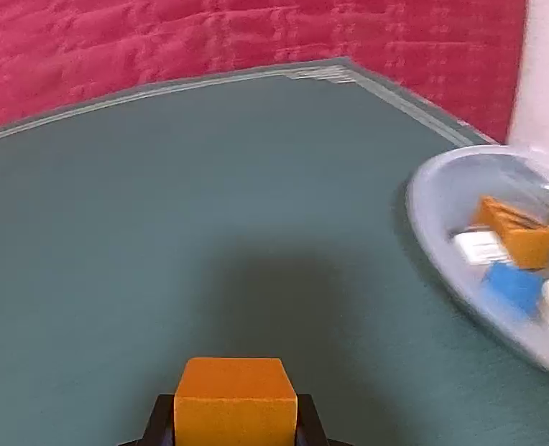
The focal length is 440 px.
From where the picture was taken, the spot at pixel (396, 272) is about 0.250 meters away.
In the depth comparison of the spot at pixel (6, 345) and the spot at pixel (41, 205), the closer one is the spot at pixel (6, 345).
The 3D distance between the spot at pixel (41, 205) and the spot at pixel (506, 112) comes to 0.945 meters.
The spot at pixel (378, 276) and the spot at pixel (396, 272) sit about 0.012 meters from each other.
